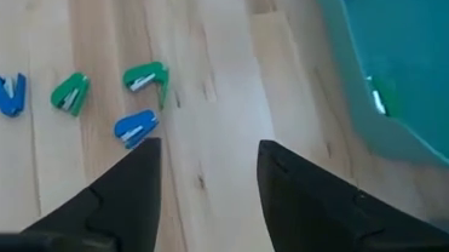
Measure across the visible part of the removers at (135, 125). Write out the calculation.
Actual size ≈ 3.6 cm
Edges: (121, 140), (150, 110)
Size in pixels = √((150 - 121)² + (140 - 110)²) = 42 px
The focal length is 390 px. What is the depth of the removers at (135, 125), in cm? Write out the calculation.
Distance from the camera = focal length × actual size / size in pixels = 390 × 3.6 / 42 = 33.4 cm
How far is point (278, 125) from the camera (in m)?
0.358
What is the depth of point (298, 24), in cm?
38.1
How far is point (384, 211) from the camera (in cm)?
6.4
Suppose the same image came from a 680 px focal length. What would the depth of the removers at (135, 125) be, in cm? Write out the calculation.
Distance from the camera = focal length × actual size / size in pixels = 680 × 3.6 / 42 = 58.3 cm
